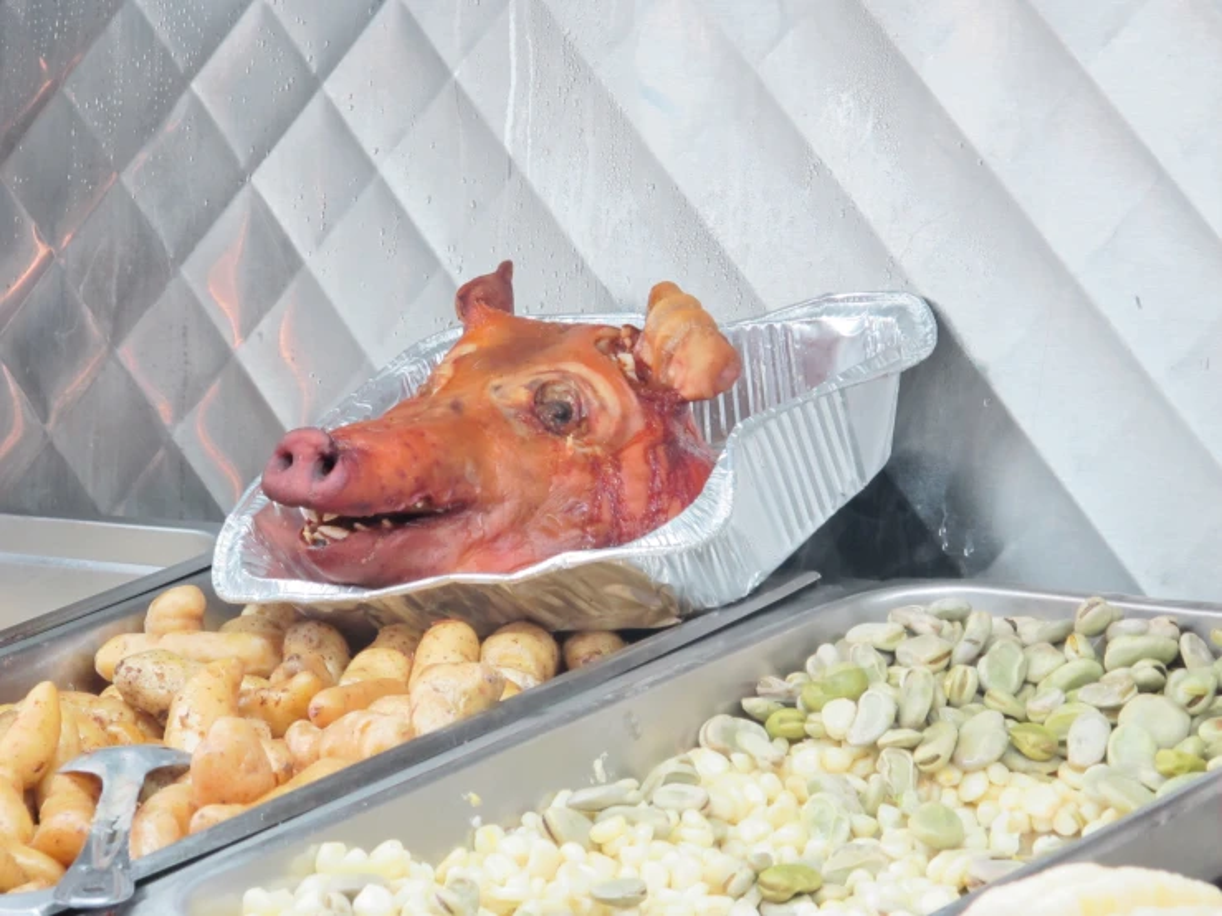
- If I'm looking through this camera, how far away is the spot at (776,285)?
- 1.5 m
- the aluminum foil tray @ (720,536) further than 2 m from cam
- No
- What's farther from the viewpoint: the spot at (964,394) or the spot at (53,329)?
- The spot at (53,329)
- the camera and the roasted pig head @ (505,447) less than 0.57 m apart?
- No
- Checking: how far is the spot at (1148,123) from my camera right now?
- 1.3 m
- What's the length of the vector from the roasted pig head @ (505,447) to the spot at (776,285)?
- 0.3 m
